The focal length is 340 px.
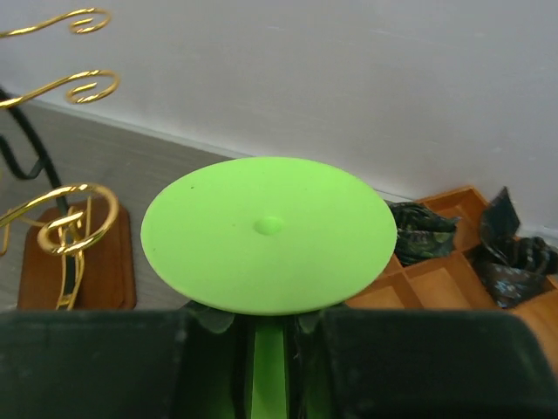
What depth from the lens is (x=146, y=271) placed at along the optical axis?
1.495ft

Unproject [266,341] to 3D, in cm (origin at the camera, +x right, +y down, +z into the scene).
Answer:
(-0.2, 3.6, 9.5)

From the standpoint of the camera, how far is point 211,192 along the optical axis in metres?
0.114

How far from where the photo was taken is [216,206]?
0.107m

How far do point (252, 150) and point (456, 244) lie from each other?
347mm

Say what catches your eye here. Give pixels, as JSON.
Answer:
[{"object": "green wine glass", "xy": [268, 229]}]

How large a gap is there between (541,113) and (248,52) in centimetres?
36.2

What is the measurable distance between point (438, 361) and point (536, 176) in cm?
54.5

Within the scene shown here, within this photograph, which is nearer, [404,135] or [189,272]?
[189,272]

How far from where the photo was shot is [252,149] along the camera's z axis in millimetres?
589

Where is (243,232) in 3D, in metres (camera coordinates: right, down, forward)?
(-0.009, 0.005, 0.098)

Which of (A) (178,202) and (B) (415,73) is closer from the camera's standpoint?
(A) (178,202)

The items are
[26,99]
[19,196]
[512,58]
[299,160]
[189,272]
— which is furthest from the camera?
[19,196]

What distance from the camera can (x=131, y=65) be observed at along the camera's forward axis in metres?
0.534

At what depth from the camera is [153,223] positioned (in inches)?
3.87

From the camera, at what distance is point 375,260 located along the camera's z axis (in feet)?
0.292

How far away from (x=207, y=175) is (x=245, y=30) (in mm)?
377

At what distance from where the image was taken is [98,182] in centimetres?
54.2
